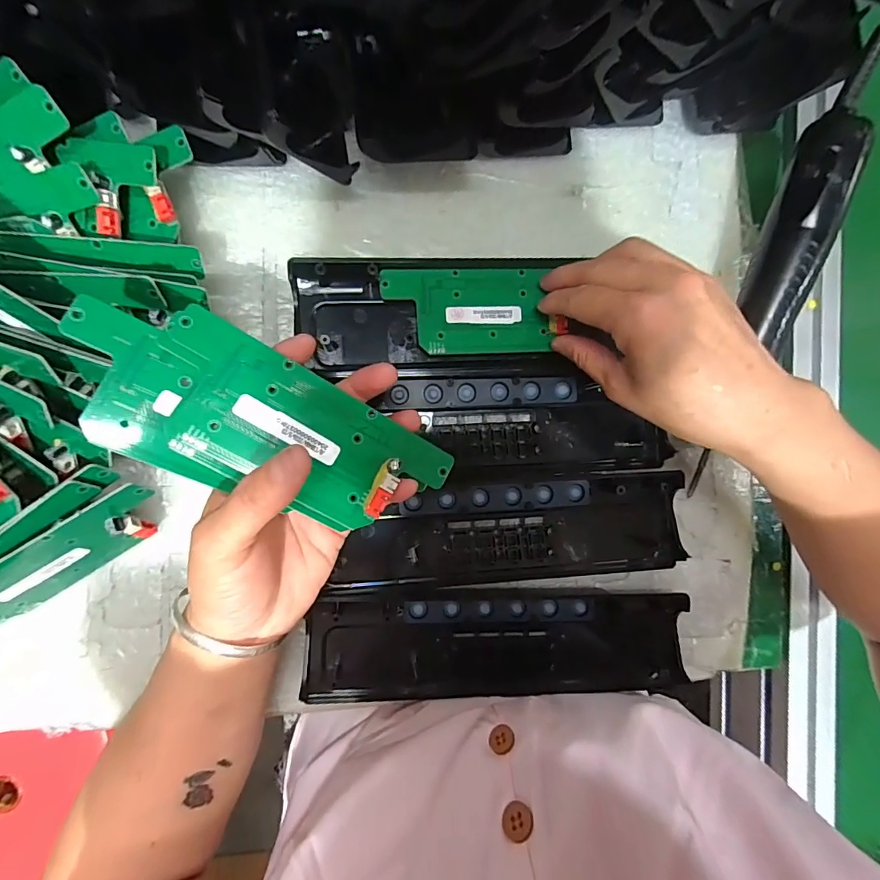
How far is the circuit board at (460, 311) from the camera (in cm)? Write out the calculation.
Edge pixels: (381, 297), (542, 297)
True size ≈ 10.3 cm
Size in pixels = 542 − 381 = 161 px
Focal length ≈ 440 px
Depth = focal length × true size / size in pixels = 440 × 10.3 / 161 = 28.1 cm
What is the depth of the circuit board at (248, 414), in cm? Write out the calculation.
Edge pixels: (59, 325), (454, 464)
True size ≈ 18.8 cm
Size in pixels = √((454 − 59)² + (464 − 325)²) = 419 px
Depth = focal length × true size / size in pixels = 440 × 18.8 / 419 = 19.7 cm
